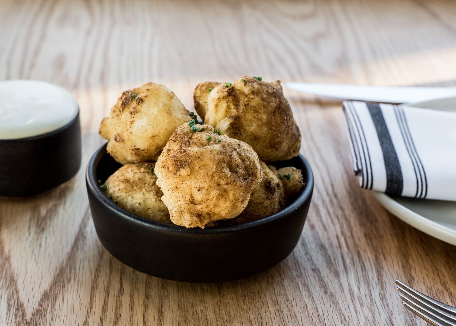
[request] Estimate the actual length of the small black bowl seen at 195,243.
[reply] approx. 0.112 m
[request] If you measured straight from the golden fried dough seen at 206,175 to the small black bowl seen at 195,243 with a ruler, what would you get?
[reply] approx. 0.037 m
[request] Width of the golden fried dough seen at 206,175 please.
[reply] approx. 0.056 m
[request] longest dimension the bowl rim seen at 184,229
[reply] approx. 0.120 m
